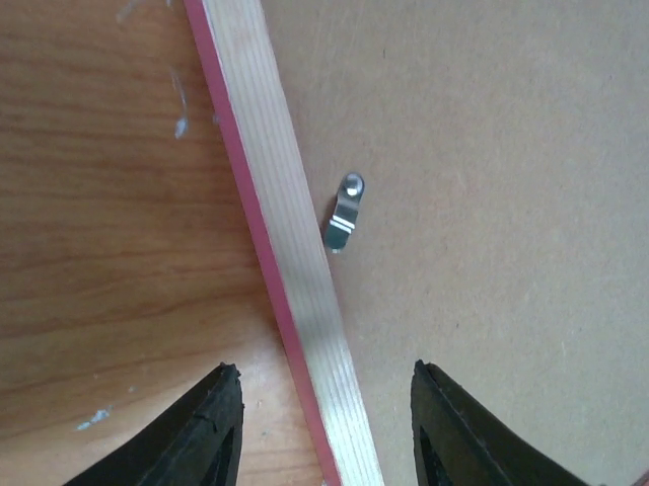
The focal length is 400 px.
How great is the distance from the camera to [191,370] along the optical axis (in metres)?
0.12

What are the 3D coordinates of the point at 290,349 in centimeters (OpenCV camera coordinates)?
(-0.9, 3.2, 12.2)

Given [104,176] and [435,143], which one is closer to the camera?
[104,176]

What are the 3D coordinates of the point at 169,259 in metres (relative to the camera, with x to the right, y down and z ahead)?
(-0.042, 0.004, 0.111)

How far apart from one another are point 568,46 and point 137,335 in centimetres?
18.7

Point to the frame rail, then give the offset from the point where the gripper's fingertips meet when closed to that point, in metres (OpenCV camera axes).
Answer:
[293, 263], offset (-0.009, -0.030, 0.012)

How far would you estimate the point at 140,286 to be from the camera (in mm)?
108

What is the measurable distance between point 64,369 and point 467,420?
0.10 m

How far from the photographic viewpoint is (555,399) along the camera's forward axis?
174 millimetres

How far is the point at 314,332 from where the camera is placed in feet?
0.37

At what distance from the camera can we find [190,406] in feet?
0.23

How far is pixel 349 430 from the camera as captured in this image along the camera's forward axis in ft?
0.40

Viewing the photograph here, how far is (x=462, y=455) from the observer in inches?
2.50

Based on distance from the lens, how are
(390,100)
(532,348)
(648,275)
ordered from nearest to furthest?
(390,100), (532,348), (648,275)

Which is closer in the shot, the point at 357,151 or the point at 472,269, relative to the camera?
the point at 357,151

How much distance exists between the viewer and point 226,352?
0.395 ft

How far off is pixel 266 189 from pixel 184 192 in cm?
2.6
